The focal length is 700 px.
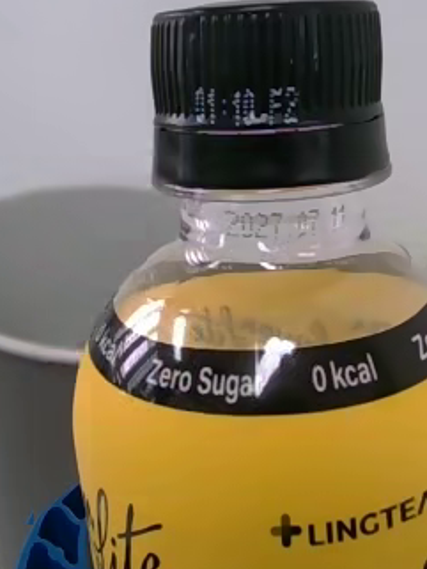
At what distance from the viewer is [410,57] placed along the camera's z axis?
0.355 meters

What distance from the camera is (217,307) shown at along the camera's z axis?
0.421 ft

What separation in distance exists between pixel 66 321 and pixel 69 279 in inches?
1.08

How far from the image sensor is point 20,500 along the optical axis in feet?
1.212

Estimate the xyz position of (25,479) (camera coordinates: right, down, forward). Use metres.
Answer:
(-0.095, 0.098, 0.354)

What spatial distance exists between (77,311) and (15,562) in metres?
0.155

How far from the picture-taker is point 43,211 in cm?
43.3

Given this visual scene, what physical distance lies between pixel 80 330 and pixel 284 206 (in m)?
0.346

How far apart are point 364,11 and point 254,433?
0.078 meters

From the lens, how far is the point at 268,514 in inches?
4.81

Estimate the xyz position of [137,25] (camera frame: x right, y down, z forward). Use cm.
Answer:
(-4.8, -16.3, 43.3)

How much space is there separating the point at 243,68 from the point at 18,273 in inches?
12.87

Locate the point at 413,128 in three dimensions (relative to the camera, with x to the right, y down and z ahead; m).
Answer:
(0.108, -0.084, 0.369)

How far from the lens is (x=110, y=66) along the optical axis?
0.455m

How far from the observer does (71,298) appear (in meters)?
0.449

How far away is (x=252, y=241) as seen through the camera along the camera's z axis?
0.425 feet

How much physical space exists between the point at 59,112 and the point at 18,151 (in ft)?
0.196

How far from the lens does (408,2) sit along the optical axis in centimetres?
34.6
